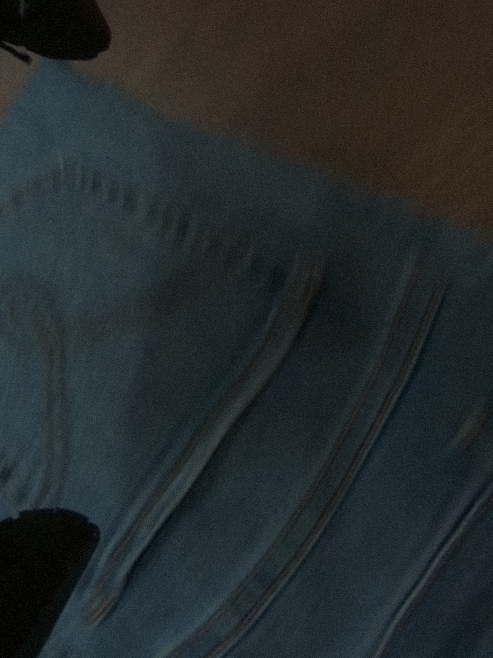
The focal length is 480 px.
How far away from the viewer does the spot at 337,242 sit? 20.1 cm from the camera.
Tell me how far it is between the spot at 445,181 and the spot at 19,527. approx 19.3 cm
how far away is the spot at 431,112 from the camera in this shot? Roughly 21.0 cm from the viewpoint.
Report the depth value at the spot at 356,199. It's about 20.6 cm away.
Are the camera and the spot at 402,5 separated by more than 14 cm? Yep.
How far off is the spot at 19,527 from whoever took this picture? 9.4 cm.
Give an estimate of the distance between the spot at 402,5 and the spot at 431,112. About 6.2 cm, straight-line.
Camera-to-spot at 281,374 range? It's roughly 19.2 cm from the lens.
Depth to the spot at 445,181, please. Depth: 19.8 cm.
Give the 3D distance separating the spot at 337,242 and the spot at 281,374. Around 6.1 cm.
